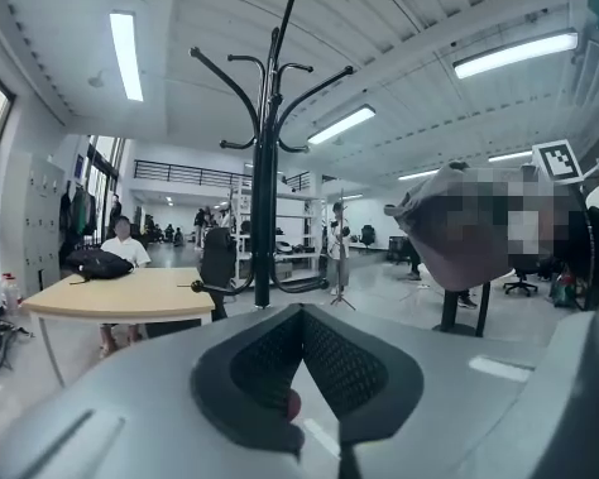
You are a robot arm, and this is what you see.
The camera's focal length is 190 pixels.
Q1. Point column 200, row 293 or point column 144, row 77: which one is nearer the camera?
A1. point column 200, row 293

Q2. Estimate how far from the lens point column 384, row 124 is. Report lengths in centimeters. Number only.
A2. 258

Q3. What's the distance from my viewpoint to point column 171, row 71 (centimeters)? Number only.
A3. 138

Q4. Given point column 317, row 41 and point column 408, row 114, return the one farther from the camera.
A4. point column 408, row 114

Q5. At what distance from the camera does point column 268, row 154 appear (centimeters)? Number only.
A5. 36

